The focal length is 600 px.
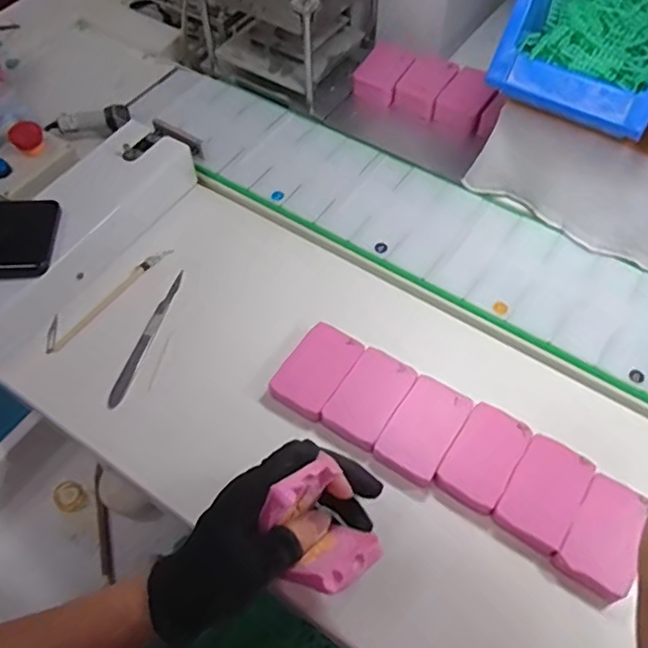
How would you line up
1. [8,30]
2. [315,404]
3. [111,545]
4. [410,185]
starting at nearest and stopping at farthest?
[315,404] < [111,545] < [410,185] < [8,30]

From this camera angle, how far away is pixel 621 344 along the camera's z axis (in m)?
0.47

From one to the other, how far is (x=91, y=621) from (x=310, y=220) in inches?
14.25

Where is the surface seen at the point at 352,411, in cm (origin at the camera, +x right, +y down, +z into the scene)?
(2.1, 6.4, 44.2)

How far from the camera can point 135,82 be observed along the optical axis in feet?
2.33

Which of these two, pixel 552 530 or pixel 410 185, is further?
pixel 410 185

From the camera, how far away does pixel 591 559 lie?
38.0 centimetres

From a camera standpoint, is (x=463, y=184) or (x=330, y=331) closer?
(x=330, y=331)

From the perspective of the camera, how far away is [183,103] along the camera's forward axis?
65.1 cm

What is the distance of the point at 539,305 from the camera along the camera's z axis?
494 mm

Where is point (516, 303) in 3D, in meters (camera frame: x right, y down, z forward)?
(0.159, -0.017, 0.497)

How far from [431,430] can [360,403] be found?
55 mm

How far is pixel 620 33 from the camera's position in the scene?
455 millimetres

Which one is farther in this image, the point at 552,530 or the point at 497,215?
the point at 497,215

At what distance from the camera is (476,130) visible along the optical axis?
62.4 cm

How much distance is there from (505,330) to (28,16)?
690 mm

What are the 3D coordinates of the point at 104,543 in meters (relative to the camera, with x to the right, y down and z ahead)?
(-0.189, 0.189, 0.518)

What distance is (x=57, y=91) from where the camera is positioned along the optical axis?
0.73 m

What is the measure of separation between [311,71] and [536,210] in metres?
0.26

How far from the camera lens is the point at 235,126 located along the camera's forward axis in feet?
2.05

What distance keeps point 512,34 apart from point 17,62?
0.59 metres

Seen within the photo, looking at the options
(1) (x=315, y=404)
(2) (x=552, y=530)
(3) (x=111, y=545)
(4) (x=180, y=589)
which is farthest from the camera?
(3) (x=111, y=545)

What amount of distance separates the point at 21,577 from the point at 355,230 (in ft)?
1.32
